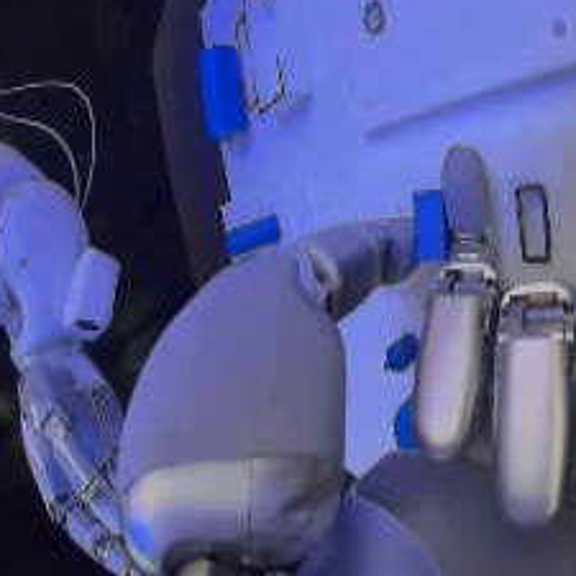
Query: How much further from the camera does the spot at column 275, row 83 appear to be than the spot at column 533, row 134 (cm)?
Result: Roughly 10.2 cm.
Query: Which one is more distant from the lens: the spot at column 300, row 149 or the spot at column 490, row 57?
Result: It would be the spot at column 300, row 149.
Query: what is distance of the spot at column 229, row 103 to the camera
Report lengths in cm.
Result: About 26.5 cm from the camera.
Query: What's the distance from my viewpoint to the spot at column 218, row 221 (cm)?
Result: 41.0 cm from the camera.
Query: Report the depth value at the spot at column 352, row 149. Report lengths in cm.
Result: Roughly 17.6 cm from the viewpoint.
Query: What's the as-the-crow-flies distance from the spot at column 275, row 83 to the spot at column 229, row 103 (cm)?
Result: It's about 8.5 cm.
